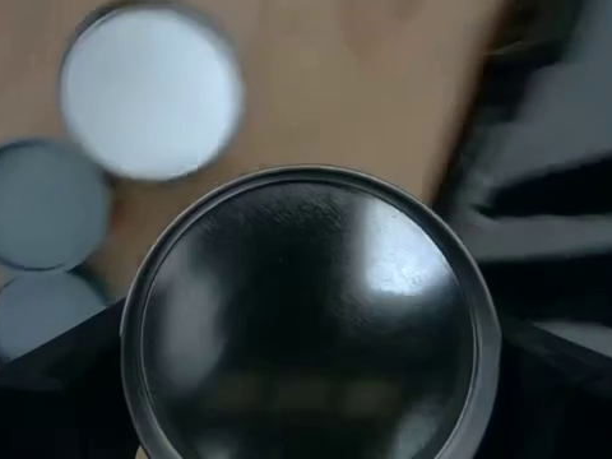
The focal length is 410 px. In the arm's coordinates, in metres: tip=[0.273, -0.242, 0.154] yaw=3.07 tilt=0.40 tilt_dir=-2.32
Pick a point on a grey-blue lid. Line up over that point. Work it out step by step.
Grey-blue lid: pixel (33, 203)
Spot straight below the gripper: (299, 305)
Gap right in the picture ≈ -0.090 m
Gap up in the picture ≈ 0.032 m
Picture right, in the arm's axes = (cos(yaw), sin(yaw)) = (cos(3.07), sin(3.07)) = (-0.997, 0.072)
Picture up, in the arm's axes = (-sin(yaw), cos(yaw)) = (-0.072, -0.997)
Move = gap right × picture right + gap up × picture up = -0.090 × (-0.997, 0.072) + 0.032 × (-0.072, -0.997) = (0.087, -0.038) m
New position = tip + move = (0.273, -0.242) + (0.087, -0.038) = (0.360, -0.280) m
Distance to move = √(0.087² + (-0.038)²) = 0.095 m
Already lined up (within 0.02 m)? 0.095 ≥ 0.02, so no
